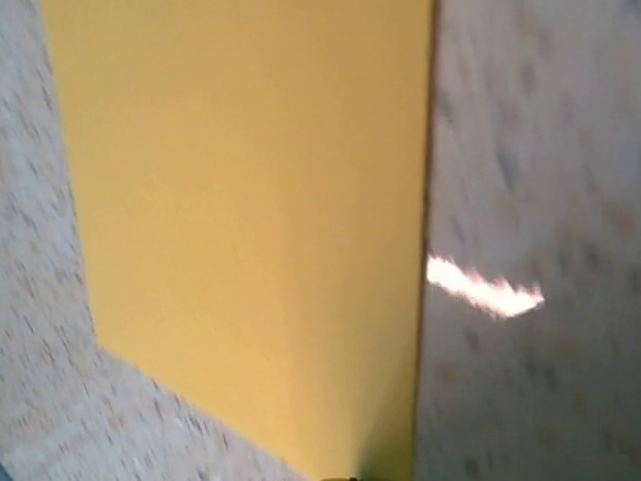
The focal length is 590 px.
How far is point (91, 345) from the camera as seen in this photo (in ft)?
0.505

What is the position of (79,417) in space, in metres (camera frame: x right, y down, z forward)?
(-0.073, 0.054, 0.176)

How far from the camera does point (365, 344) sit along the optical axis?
0.268 ft

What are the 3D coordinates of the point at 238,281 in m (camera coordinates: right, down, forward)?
(-0.014, 0.007, 0.100)

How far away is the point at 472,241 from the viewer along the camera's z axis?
0.065m

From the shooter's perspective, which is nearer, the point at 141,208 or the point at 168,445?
the point at 141,208

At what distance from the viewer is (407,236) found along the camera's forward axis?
0.236 ft

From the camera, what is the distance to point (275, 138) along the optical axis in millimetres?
84

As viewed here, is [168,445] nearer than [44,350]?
Yes

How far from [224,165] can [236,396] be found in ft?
0.144

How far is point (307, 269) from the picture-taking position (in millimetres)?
86

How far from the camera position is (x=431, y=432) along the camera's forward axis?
0.077m

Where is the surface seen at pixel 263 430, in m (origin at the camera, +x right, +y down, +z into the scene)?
(-0.010, 0.035, 0.106)

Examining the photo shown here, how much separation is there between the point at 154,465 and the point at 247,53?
0.108 metres

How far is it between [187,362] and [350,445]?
0.044 meters

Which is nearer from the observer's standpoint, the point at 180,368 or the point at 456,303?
the point at 456,303

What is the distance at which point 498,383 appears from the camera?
0.067 meters

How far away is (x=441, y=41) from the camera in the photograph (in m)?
0.063

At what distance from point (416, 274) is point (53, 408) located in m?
0.166

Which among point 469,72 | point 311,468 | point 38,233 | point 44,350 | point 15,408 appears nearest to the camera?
point 469,72

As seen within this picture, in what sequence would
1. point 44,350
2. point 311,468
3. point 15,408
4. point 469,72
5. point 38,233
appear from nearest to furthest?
point 469,72 → point 311,468 → point 38,233 → point 44,350 → point 15,408
